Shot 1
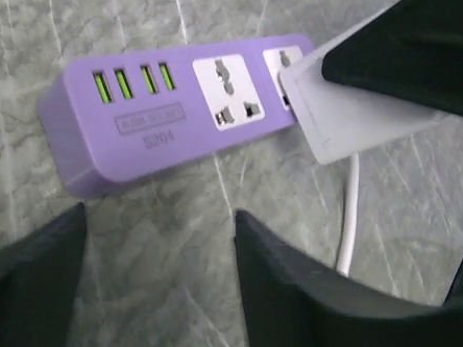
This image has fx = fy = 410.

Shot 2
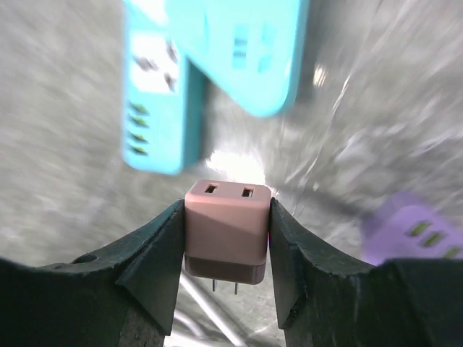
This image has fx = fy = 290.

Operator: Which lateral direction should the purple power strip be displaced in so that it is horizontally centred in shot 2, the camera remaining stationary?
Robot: left
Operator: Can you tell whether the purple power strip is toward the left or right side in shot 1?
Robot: left
